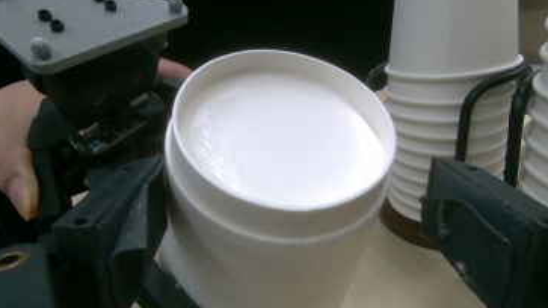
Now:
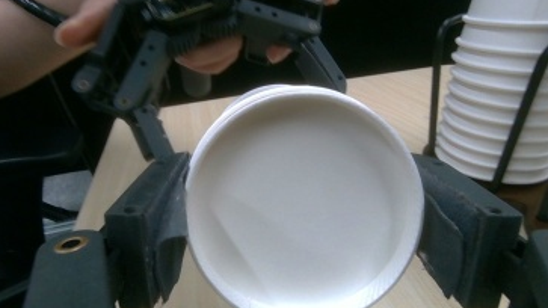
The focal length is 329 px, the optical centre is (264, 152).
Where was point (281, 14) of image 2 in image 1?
hidden
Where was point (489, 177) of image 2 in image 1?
hidden
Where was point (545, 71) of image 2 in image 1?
[471, 119]
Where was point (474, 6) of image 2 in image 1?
[393, 61]
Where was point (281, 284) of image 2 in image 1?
out of view
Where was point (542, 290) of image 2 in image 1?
on the gripper
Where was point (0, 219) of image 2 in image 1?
out of view
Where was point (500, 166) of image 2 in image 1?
hidden
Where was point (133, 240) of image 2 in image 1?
on the gripper
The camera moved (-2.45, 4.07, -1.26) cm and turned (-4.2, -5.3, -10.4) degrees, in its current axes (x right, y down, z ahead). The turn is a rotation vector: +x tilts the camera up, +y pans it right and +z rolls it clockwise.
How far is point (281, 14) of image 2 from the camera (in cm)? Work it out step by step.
Same point in image 1: hidden, so can't triangulate
Depth by eye ≈ 17.4 cm
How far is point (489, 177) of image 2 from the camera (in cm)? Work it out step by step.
Same point in image 1: hidden, so can't triangulate
Depth by eye ≈ 24.7 cm
